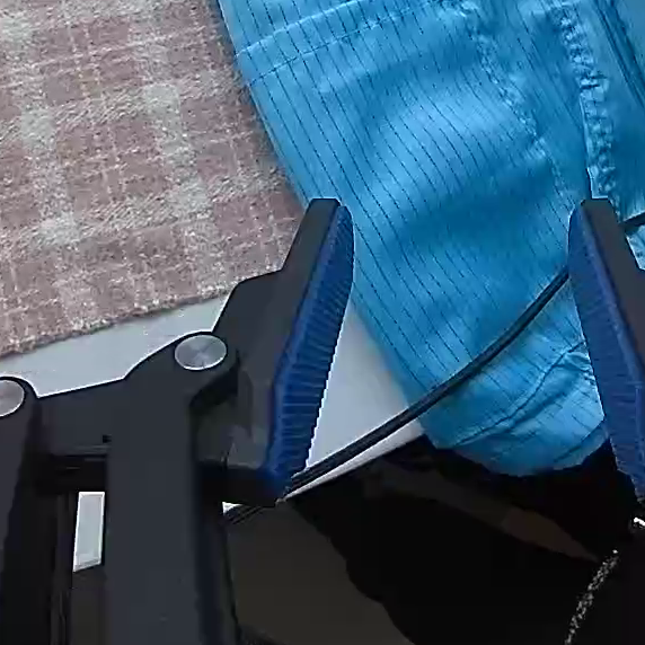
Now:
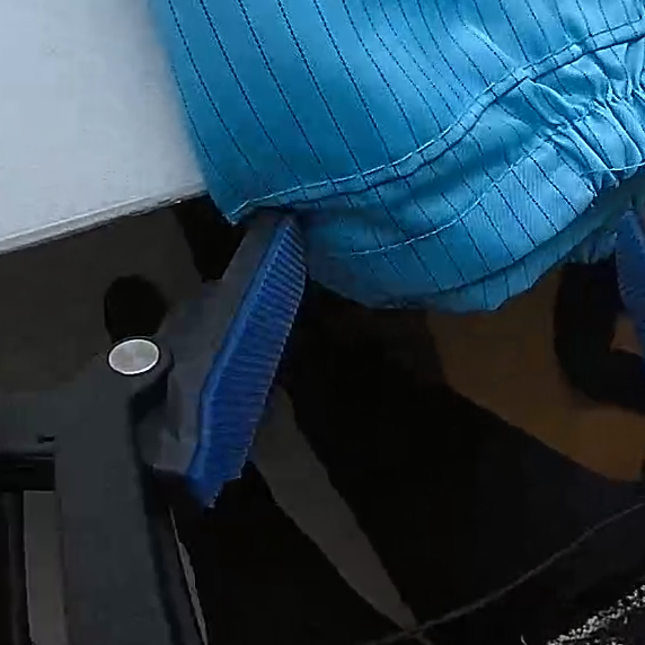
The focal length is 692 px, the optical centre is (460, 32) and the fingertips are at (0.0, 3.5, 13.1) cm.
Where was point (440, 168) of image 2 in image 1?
[528, 408]
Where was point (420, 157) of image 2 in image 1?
[516, 406]
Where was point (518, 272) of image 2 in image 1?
[588, 443]
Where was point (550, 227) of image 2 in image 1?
[589, 419]
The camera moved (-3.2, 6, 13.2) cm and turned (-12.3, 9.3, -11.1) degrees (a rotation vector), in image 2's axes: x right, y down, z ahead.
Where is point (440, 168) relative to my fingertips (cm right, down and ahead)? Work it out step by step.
Same point in image 1: (528, 408)
Lens distortion: large, but it has little effect on this depth
With the camera's turn undone = (528, 408) rotated by (12.3, -9.3, 11.1) degrees = (361, 230)
Parallax in x = 361 - 440 = -79 px
Pixels from centre = 361 - 460 = -99 px
Depth = (focal length * move right - pixels from centre * move ahead) / parallax = (692 * (-3.2) - (-99) * 13.2) / (-79) = (-2214.4 - (-1306.8)) / (-79) = -907.6 / (-79) = 11.5 cm
Right of the camera = (x - centre x) * depth / focal length = (440 - 460) * 11.5 / 692 = -0.3 cm
Down from the camera = (y - centre y) * depth / focal length = (168 - 32) * 11.5 / 692 = 2.3 cm
Offset = (right, down, depth) - fingertips = (-0.3, 2.3, 11.5) - (0.0, 3.5, 13.1) = (-0.3, -1.2, -1.6) cm
Between the fingers? maybe
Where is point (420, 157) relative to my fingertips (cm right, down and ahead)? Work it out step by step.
Same point in image 1: (516, 406)
Lens distortion: large, but it has little effect on this depth
With the camera's turn undone = (516, 406) rotated by (12.3, -9.3, 11.1) degrees = (350, 227)
Parallax in x = 350 - 420 = -70 px
Pixels from centre = 350 - 460 = -110 px
Depth = (focal length * move right - pixels from centre * move ahead) / parallax = (692 * (-3.2) - (-110) * 13.2) / (-70) = (-2214.4 - (-1452)) / (-70) = -762.4 / (-70) = 10.9 cm
Right of the camera = (x - centre x) * depth / focal length = (420 - 460) * 10.9 / 692 = -0.6 cm
Down from the camera = (y - centre y) * depth / focal length = (157 - 32) * 10.9 / 692 = 2.0 cm
Offset = (right, down, depth) - fingertips = (-0.6, 2.0, 10.9) - (0.0, 3.5, 13.1) = (-0.6, -1.5, -2.2) cm
Between the fingers? no
